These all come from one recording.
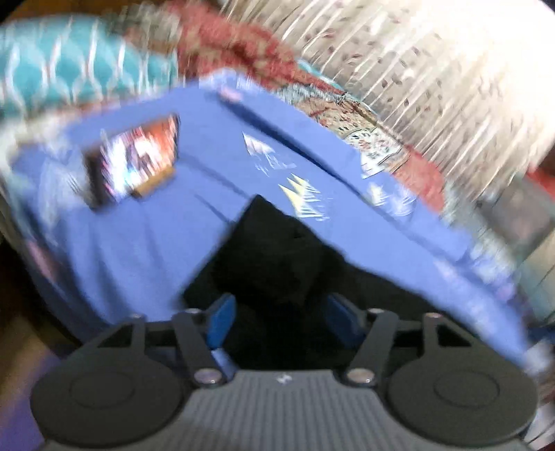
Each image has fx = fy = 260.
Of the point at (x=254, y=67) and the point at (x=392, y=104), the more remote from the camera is the point at (x=392, y=104).
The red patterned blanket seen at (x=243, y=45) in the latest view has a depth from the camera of 0.718 meters.
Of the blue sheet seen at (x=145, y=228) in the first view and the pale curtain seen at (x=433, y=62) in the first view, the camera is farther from the pale curtain.
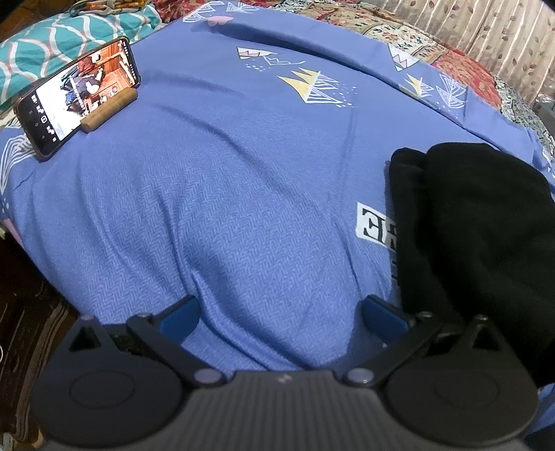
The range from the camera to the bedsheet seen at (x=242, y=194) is 0.162 meters.
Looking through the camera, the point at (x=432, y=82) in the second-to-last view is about 1.081 meters away.
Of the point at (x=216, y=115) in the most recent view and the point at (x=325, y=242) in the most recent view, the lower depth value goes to the point at (x=325, y=242) in the most recent view.
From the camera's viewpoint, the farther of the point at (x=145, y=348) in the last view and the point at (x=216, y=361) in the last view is the point at (x=216, y=361) in the last view.
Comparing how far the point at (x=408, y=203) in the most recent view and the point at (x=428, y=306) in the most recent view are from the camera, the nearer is the point at (x=428, y=306) in the most recent view.
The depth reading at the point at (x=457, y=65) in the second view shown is 0.462 meters.
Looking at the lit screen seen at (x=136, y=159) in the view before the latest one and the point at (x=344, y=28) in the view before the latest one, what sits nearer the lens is the lit screen seen at (x=136, y=159) in the view before the latest one.
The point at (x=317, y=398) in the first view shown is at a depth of 0.051 meters.
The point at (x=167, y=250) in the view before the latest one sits 0.242 meters from the camera.
